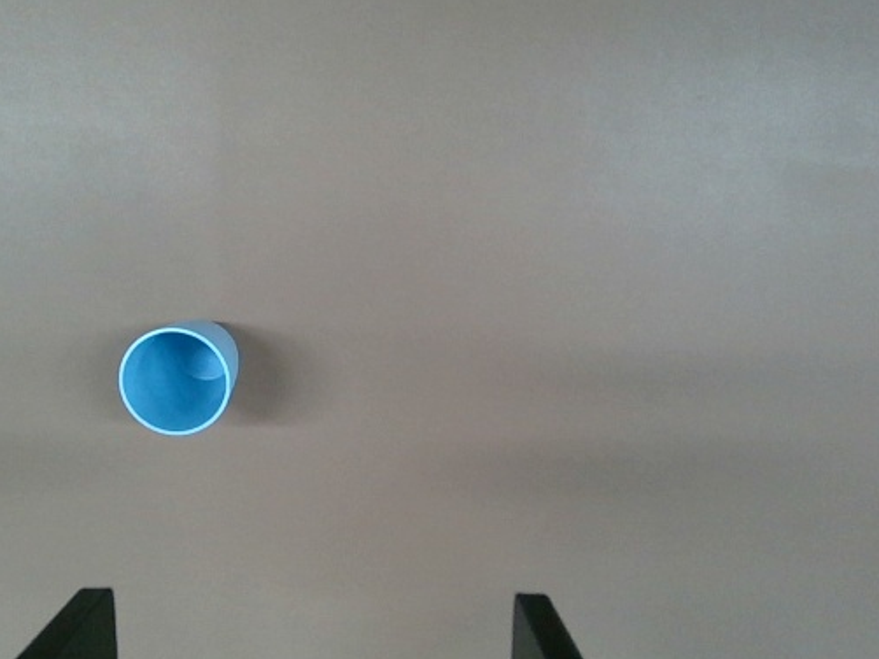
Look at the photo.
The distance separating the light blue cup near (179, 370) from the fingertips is seventeen inches.
